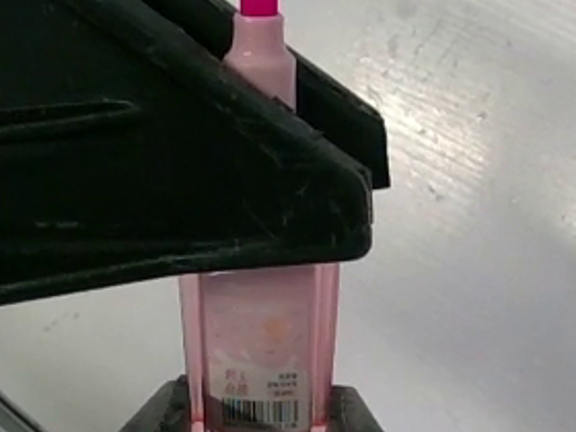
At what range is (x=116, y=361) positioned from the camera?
46.6 cm

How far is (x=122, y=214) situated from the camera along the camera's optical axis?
0.391 ft

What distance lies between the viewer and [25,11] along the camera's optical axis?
11.0 cm

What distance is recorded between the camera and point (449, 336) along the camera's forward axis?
383mm

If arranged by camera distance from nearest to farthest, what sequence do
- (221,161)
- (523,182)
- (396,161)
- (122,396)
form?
(221,161)
(523,182)
(396,161)
(122,396)

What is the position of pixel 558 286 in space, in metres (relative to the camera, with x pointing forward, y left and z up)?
(0.364, -0.123, -0.032)

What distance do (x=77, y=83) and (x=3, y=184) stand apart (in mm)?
19

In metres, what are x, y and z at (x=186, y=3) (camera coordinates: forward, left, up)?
(0.125, 0.015, 0.032)

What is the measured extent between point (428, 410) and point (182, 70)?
0.307m

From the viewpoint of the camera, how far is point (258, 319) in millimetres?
131

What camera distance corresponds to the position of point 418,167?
39.8 cm

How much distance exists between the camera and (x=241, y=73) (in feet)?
0.400

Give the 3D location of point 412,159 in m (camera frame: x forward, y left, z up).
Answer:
(0.400, -0.061, 0.027)

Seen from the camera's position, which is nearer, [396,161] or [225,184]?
[225,184]

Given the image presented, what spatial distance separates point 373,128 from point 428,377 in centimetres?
27.6

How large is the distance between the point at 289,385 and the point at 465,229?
0.869 feet

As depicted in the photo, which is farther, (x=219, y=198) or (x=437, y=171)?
(x=437, y=171)

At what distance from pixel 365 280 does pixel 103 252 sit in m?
0.293

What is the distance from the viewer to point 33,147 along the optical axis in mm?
116

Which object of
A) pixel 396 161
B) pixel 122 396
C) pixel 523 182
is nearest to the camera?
pixel 523 182

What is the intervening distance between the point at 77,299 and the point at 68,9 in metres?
0.393

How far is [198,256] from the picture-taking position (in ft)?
0.392

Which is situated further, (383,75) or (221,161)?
(383,75)
